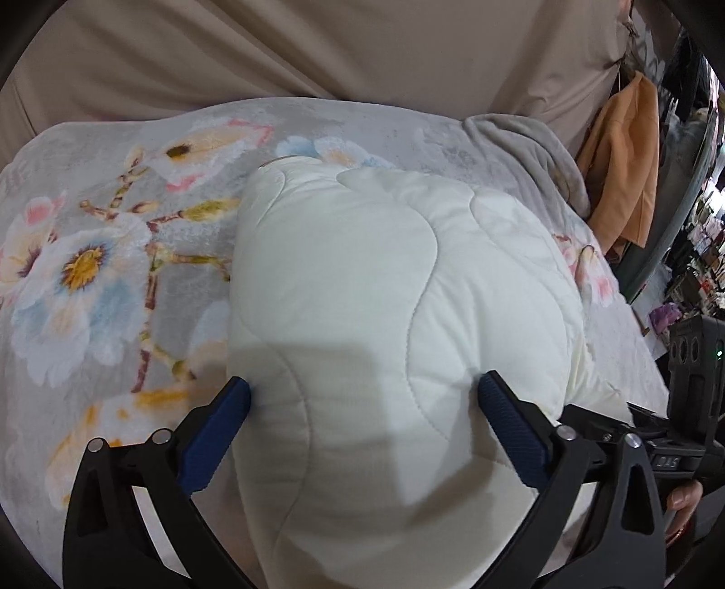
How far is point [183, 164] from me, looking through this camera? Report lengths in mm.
255
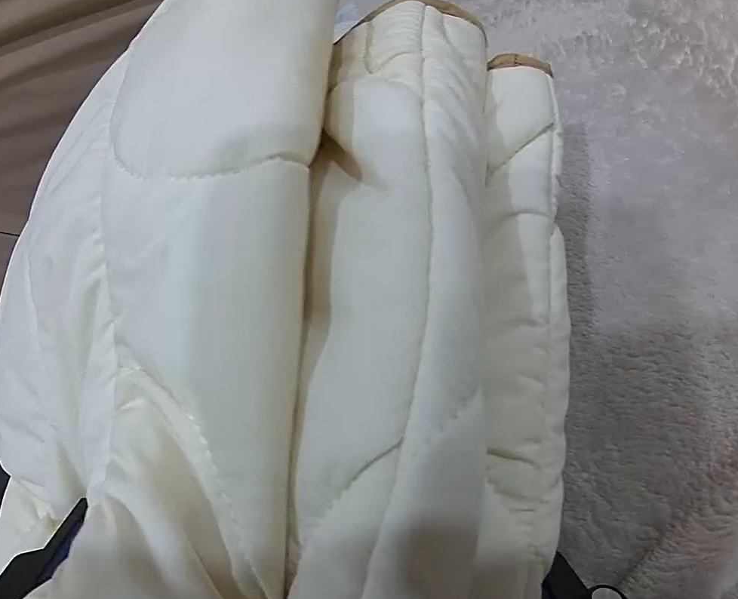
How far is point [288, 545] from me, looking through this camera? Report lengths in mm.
68
